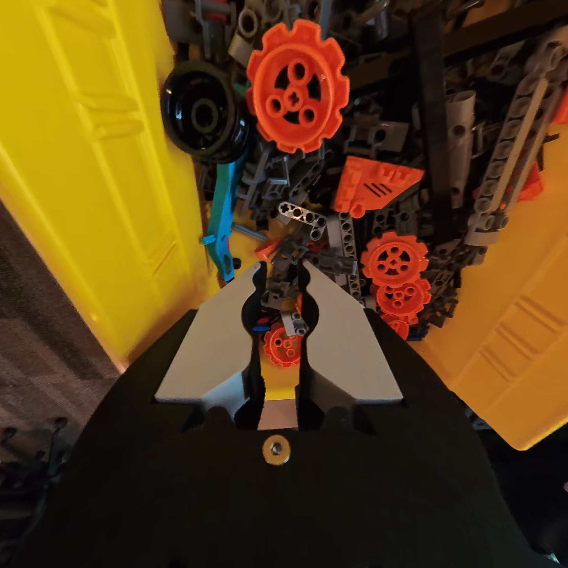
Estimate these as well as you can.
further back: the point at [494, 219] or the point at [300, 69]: the point at [494, 219]
